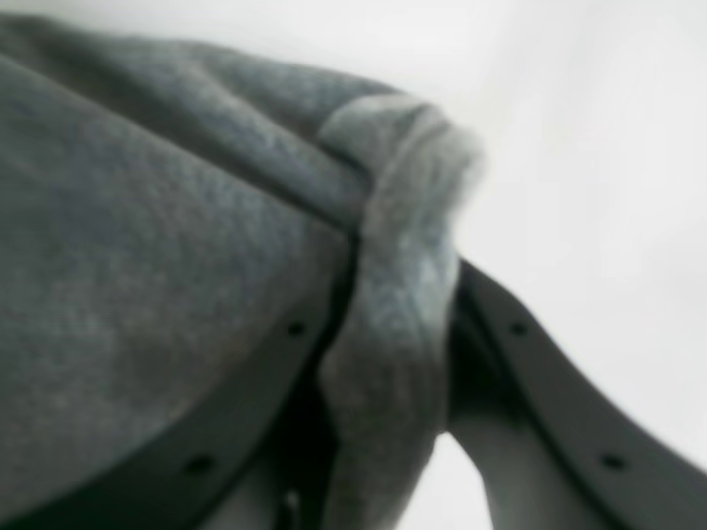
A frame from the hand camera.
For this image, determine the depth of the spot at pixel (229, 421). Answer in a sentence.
That's 6.6 cm.
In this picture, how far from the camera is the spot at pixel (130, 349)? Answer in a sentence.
I'd estimate 13.3 cm.
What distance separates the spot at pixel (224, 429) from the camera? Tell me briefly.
Estimated at 6.5 cm.
